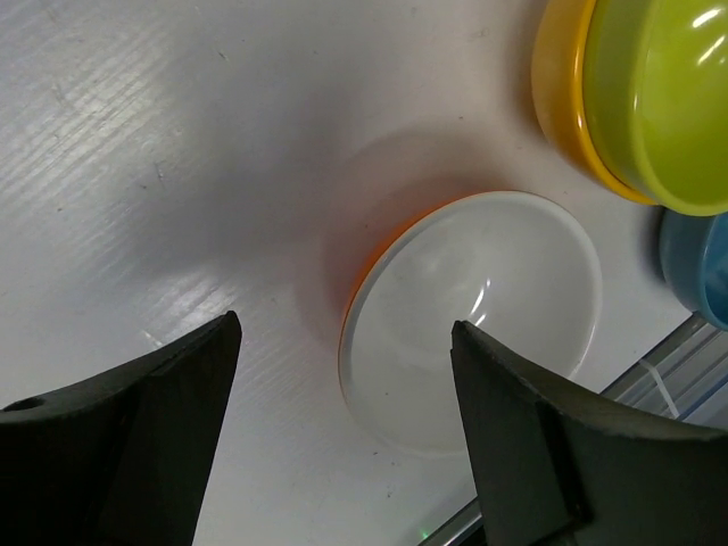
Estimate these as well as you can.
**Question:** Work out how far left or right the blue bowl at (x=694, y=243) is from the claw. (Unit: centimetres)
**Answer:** Right 17.3 cm.

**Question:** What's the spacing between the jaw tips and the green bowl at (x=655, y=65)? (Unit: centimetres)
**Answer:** Approximately 16.8 cm.

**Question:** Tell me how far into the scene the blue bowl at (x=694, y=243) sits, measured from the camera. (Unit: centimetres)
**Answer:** Approximately 22.3 cm.

